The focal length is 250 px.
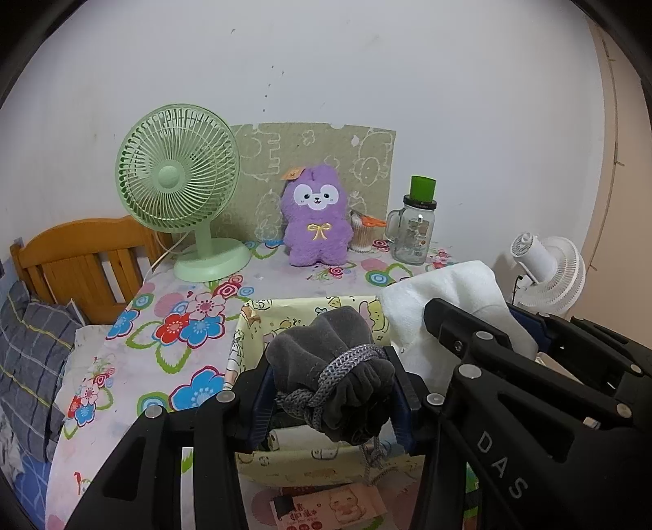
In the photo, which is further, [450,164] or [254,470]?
[450,164]

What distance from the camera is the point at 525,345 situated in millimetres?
84

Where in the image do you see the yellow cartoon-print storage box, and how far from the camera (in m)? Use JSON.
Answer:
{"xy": [261, 322], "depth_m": 0.243}

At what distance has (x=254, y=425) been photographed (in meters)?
0.068

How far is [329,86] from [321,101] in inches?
1.71

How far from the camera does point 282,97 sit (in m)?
0.424

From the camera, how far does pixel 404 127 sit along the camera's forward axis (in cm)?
48.9

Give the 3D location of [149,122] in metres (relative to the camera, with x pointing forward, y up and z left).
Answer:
(0.236, 0.237, 0.261)

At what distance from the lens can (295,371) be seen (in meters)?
0.089

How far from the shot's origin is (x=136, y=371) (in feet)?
0.815

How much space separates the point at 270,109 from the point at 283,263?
0.345 metres

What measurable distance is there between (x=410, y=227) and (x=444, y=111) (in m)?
0.337

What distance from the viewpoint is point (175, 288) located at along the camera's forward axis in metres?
0.410

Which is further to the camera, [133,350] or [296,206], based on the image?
[296,206]

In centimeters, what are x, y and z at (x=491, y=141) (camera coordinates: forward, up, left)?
(50.8, 40.2, -45.7)

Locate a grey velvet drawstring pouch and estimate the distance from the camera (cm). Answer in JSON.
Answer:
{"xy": [326, 359], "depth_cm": 9.1}

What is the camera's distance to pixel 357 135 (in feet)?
1.619

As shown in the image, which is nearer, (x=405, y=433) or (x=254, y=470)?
(x=405, y=433)

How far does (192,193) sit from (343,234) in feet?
0.960

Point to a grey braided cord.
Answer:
(326,383)
